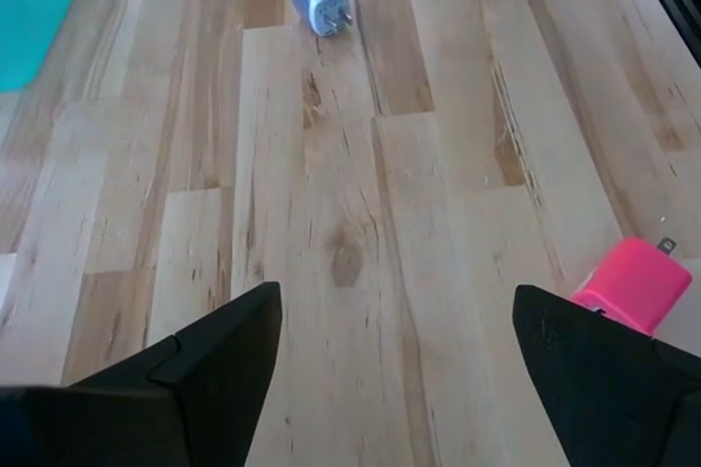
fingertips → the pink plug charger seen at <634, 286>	138 mm.
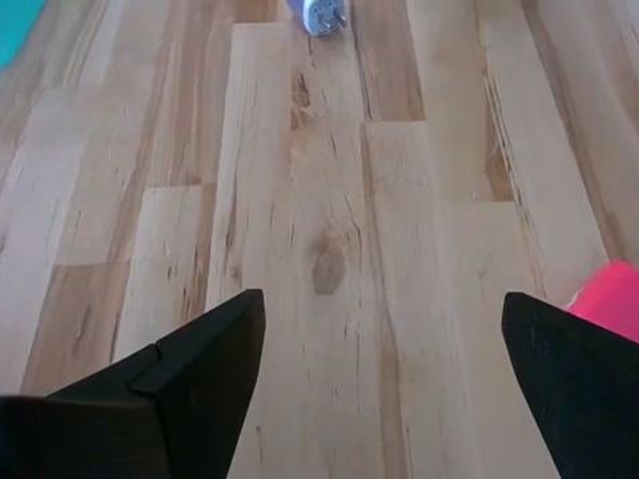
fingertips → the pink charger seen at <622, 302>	141 mm.
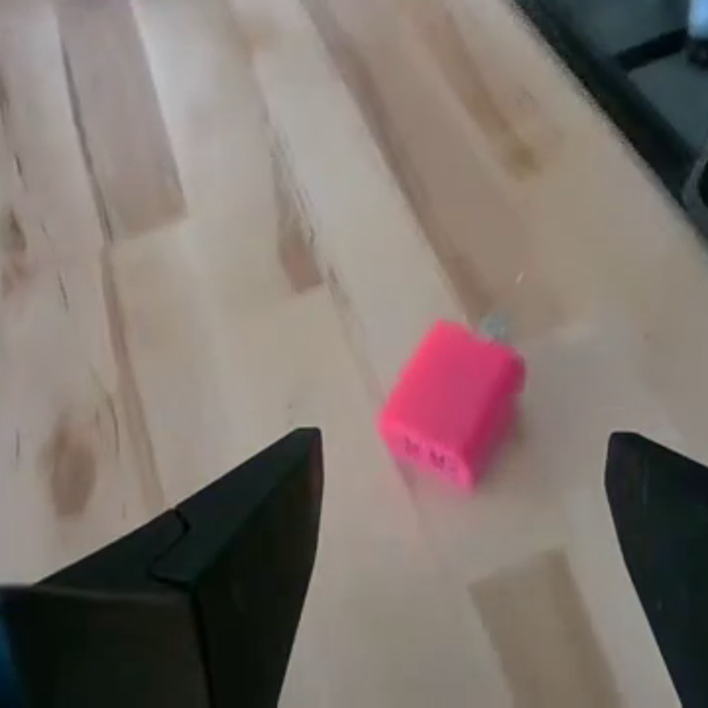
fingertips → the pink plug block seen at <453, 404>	78 mm.
